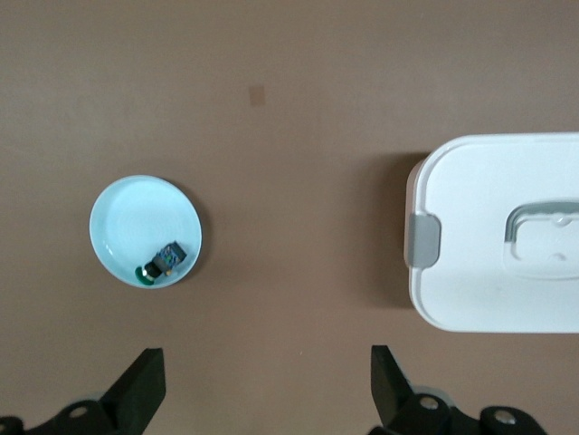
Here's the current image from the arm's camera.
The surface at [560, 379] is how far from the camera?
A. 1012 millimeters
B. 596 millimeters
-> B
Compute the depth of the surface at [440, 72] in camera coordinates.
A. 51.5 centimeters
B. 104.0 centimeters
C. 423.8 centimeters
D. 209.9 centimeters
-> A
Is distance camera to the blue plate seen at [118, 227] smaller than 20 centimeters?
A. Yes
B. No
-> B
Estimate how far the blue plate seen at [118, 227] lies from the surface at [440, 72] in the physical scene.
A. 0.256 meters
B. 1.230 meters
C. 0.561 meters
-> C
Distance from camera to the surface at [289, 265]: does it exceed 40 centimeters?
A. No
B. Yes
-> B
